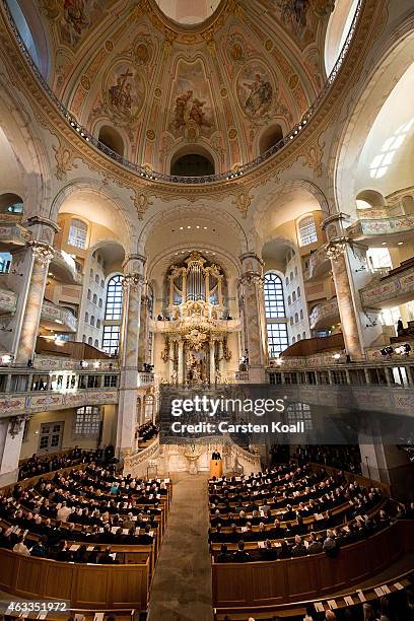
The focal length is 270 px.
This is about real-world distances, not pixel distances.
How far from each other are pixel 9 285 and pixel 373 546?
57.5ft

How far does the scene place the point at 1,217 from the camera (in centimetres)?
1508

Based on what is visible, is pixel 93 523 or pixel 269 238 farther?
pixel 269 238

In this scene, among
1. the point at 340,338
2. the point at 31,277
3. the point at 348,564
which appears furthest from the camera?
the point at 340,338

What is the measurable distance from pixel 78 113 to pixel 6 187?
7109mm

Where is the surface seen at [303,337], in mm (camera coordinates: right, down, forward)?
(7845, 2177, 22156)

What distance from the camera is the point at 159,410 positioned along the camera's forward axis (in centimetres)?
2322

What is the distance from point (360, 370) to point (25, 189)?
66.4 ft

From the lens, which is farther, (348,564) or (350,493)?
(350,493)

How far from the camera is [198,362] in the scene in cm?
2691

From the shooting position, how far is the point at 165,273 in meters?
30.0

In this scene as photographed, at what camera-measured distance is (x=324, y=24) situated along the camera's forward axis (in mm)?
16016

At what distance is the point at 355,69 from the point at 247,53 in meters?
10.1

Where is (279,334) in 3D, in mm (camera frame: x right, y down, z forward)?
(6930, 2278, 26141)

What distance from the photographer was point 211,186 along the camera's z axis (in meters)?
21.5

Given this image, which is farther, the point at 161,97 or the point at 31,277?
the point at 161,97

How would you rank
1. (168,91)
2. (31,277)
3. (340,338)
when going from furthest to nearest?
(168,91), (340,338), (31,277)

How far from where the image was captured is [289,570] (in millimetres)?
5781

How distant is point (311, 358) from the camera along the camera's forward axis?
1691cm

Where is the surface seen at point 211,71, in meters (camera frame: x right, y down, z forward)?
(0.35, -18.54, 21.23)

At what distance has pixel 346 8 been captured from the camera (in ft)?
51.9

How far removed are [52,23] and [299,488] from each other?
27588mm

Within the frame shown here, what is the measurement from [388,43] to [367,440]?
17.3m
